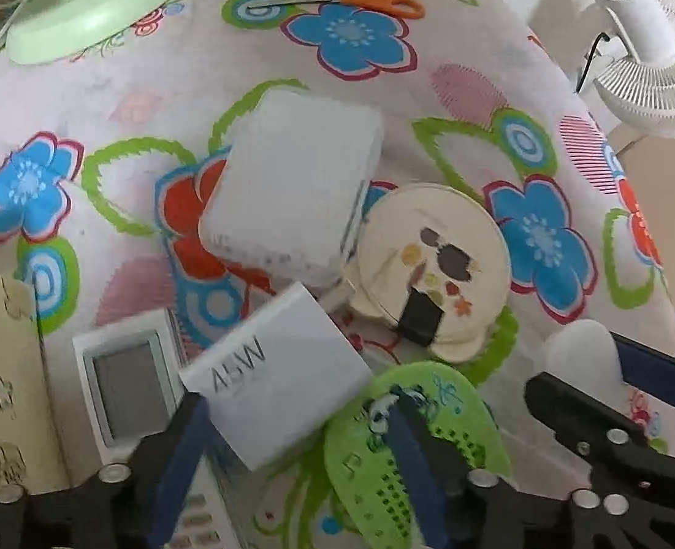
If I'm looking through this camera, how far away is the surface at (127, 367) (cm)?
It's about 12.4 centimetres away.

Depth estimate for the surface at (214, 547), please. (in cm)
It's roughly 10.9 centimetres from the lens.

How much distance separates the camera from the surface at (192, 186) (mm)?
Roughly 167 millimetres from the viewpoint.

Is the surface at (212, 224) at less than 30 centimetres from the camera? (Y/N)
Y

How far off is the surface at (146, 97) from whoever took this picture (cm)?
It's roughly 18.0 centimetres from the lens.

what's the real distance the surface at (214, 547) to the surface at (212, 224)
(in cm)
~12.4 centimetres

